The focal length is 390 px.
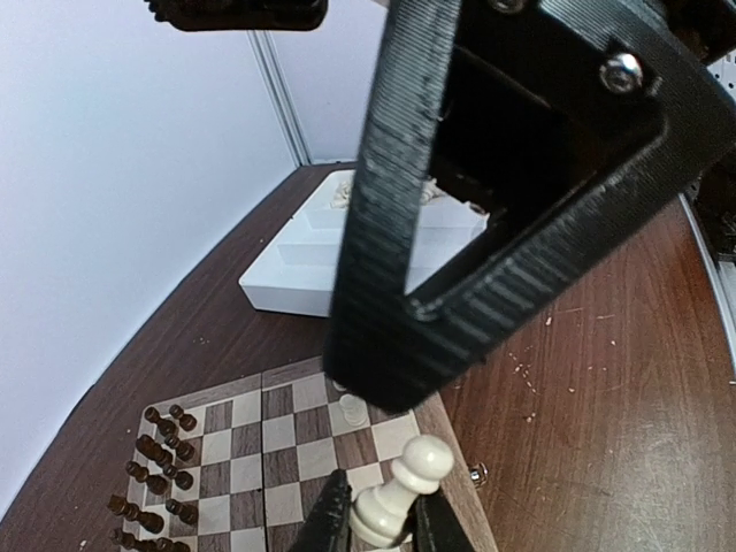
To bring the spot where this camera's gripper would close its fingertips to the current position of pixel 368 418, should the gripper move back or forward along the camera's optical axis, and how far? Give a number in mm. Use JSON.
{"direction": "forward", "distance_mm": 185}

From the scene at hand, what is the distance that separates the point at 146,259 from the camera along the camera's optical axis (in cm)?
52.5

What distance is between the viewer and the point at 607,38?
0.127ft

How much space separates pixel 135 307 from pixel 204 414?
0.30 metres

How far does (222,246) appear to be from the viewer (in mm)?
604

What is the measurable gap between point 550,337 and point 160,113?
0.63 meters

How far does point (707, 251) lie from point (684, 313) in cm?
11.6

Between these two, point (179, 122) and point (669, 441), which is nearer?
point (669, 441)

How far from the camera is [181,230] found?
0.58m

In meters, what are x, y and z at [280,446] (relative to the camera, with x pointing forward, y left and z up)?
(0.274, 0.076, -0.122)

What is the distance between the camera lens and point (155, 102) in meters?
0.50

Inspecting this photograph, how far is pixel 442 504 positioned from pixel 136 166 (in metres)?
0.61

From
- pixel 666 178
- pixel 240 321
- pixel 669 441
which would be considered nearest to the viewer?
pixel 666 178

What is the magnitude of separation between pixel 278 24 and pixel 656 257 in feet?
1.41

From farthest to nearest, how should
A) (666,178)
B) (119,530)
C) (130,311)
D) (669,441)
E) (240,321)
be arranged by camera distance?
(130,311) > (240,321) > (669,441) > (119,530) > (666,178)

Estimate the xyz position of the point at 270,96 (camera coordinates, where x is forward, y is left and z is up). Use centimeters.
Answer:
(73.1, 22.9, 40.5)

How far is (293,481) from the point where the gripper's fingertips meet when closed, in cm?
18.9

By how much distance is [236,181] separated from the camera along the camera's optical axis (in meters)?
0.68

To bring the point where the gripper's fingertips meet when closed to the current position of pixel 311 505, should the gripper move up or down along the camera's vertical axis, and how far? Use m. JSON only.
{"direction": "down", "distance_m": 0.095}

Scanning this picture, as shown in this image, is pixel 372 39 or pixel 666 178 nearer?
pixel 666 178

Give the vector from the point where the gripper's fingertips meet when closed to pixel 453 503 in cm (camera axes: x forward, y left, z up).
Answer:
(12.1, -4.6, -8.2)

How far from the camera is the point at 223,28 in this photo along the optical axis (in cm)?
9.1

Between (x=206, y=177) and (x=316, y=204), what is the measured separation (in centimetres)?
23.0

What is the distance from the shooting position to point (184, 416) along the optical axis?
302 millimetres

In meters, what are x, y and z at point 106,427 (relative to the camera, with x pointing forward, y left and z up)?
(0.358, 0.321, -0.164)

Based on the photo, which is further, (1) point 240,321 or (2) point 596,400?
(1) point 240,321

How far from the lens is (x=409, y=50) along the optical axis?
0.147 ft
